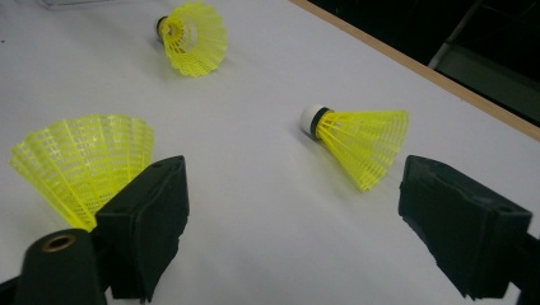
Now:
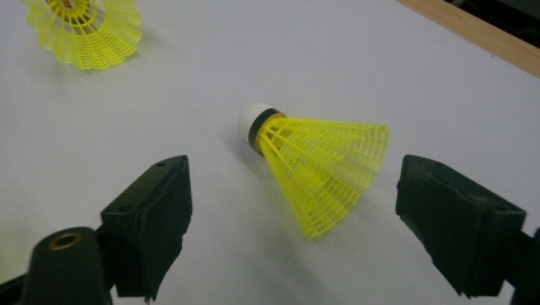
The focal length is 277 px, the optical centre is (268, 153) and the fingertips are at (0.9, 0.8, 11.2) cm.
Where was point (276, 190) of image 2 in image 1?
[330, 165]
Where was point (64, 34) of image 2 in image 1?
[171, 50]
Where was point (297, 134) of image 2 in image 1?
[344, 124]
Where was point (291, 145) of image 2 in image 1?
[341, 132]
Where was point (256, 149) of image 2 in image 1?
[315, 137]
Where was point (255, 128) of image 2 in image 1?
[315, 121]
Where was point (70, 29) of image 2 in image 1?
[171, 48]
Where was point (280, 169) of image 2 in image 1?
[336, 147]
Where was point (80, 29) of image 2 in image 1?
[177, 49]
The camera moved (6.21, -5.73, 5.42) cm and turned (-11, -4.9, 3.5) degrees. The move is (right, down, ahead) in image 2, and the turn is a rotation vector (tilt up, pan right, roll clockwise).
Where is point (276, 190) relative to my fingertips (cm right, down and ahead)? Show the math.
In image 1: (330, 165)
Lens distortion: small
Corrected for the turn = (330, 165) rotated by (11, 4.9, -3.5) degrees = (355, 106)
Parallax in y = 106 - 190 = -84 px
Pixels from centre = 106 - 153 = -47 px
Depth = (focal length * move down - pixels from centre * move ahead) / parallax = (277 * (-5.73) - (-47) * 5.42) / (-84) = (-1587.21 - (-254.74)) / (-84) = -1332.47 / (-84) = 15.9 cm
Right of the camera = (x - centre x) * depth / focal length = (276 - 268) * 15.9 / 277 = 0.5 cm
Down from the camera = (y - centre y) * depth / focal length = (190 - 153) * 15.9 / 277 = 2.1 cm
From the fingertips = (right, down, depth) - fingertips = (0.5, 2.1, 15.9) - (0.9, 0.8, 11.2) = (-0.4, 1.3, 4.7) cm
Would closing now pinch that exact spot? no
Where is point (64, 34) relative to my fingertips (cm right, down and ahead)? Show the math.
In image 1: (171, 50)
Lens distortion: small
Corrected for the turn = (171, 50) rotated by (11, 4.9, -3.5) degrees = (181, -6)
Parallax in x = 181 - 64 = 117 px
Pixels from centre = 181 - 268 = -87 px
Depth = (focal length * move right - pixels from centre * move ahead) / parallax = (277 * 6.21 - (-87) * 5.42) / 117 = (1720.17 - (-471.54)) / 117 = 2191.71 / 117 = 18.7 cm
Right of the camera = (x - centre x) * depth / focal length = (64 - 268) * 18.7 / 277 = -13.8 cm
Down from the camera = (y - centre y) * depth / focal length = (34 - 153) * 18.7 / 277 = -8.0 cm
From the fingertips = (right, down, depth) - fingertips = (-13.8, -8.0, 18.7) - (0.9, 0.8, 11.2) = (-14.7, -8.8, 7.5) cm
Would closing now pinch that exact spot? no
